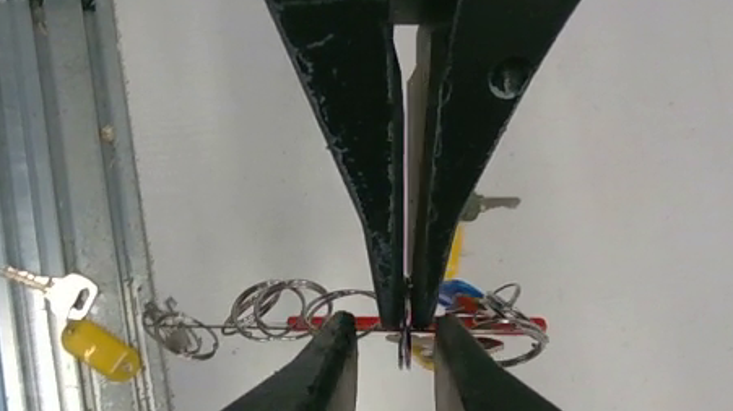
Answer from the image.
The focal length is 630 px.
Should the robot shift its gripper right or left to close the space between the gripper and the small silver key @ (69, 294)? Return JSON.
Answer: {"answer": "left"}
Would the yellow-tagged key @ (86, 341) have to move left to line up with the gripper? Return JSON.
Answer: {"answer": false}
